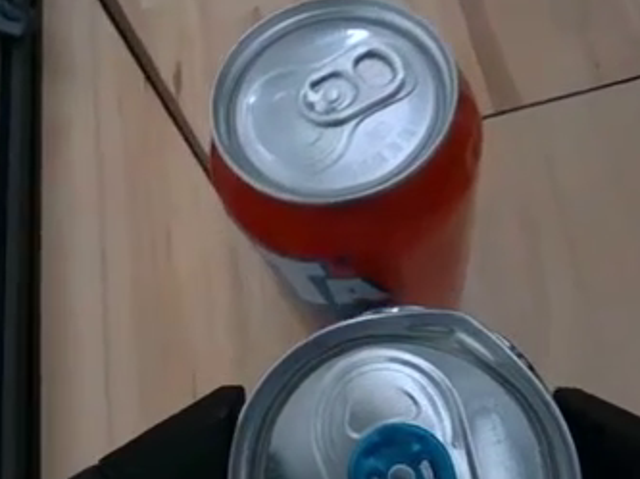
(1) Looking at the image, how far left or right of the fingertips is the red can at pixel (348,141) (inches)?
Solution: From here, 0.4 in to the left.
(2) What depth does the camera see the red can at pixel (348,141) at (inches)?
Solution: The camera is 4.8 in from the red can at pixel (348,141).
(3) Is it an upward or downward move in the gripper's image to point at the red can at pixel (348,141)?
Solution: Up, in the camera frame.
